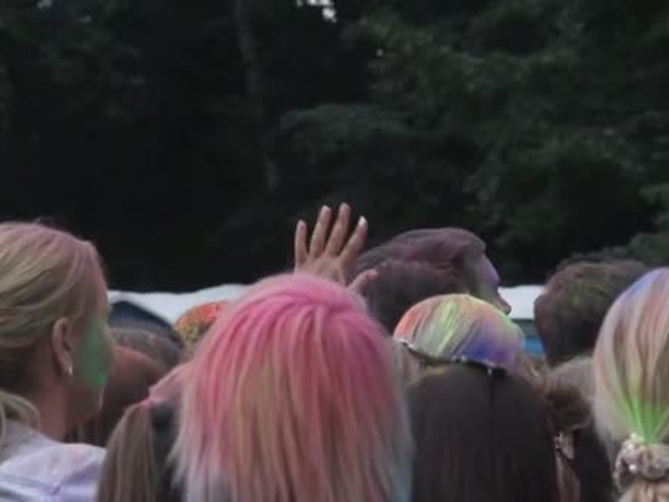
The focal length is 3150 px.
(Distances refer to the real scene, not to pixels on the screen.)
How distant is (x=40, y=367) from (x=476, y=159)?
32.4 meters

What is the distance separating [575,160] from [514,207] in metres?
1.86

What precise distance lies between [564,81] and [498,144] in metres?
1.10

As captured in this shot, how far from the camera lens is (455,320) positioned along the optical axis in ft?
20.2

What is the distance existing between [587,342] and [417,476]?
74.7 inches

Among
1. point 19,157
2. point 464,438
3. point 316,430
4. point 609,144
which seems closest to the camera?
point 316,430

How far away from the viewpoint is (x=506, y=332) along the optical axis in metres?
6.13

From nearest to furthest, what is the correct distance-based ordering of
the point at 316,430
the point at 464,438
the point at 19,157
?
1. the point at 316,430
2. the point at 464,438
3. the point at 19,157

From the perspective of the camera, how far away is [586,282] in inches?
295

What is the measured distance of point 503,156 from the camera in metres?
34.7

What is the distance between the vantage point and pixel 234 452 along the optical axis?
4492 millimetres

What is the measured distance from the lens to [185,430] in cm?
460

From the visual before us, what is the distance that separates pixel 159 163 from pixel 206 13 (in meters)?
2.24

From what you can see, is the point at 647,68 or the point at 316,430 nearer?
the point at 316,430

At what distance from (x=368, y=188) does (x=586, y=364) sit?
106 feet

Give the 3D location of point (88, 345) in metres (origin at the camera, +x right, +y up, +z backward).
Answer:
(-0.43, -0.17, -5.49)

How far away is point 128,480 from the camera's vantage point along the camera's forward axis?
4737mm

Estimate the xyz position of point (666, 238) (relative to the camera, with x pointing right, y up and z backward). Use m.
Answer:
(3.16, 0.12, -29.89)

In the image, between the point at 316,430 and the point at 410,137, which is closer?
the point at 316,430

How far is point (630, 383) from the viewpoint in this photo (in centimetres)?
457

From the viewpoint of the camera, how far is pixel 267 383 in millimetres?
4500

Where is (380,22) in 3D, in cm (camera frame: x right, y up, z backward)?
(54, 265, -3653)

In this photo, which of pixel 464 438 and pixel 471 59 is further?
pixel 471 59
